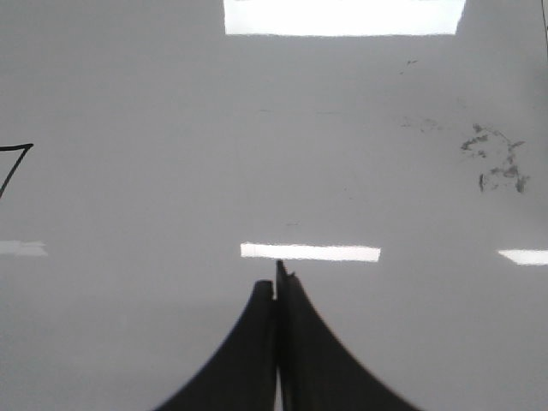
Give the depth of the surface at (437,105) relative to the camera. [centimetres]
About 36.0 cm
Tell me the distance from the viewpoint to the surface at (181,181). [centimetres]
About 34.9 cm
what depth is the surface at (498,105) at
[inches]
About 14.2 in
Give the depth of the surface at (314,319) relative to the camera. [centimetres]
About 8.9 cm
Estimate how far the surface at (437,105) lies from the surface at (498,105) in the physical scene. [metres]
About 0.052 m
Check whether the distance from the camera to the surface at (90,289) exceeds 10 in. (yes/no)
Yes
